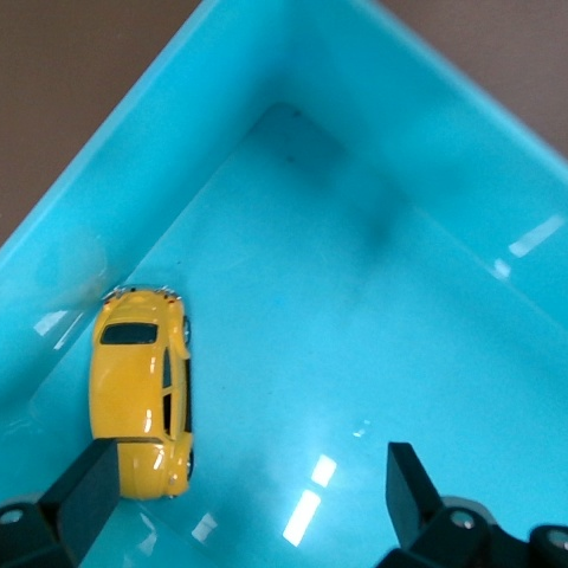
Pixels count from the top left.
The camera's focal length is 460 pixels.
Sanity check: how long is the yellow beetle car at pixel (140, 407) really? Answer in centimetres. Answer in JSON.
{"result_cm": 10.6}
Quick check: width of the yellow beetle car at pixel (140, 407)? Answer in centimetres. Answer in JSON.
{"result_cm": 4.9}
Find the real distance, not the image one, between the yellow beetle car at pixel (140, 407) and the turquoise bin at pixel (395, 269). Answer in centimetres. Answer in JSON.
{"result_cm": 14.8}
